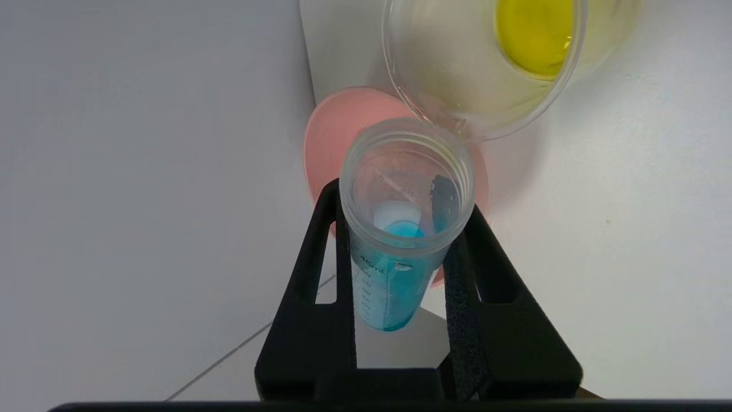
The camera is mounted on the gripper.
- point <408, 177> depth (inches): 4.5
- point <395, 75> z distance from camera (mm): 168
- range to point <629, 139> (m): 0.208
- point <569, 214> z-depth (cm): 25.0
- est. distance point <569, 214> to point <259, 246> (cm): 27.1
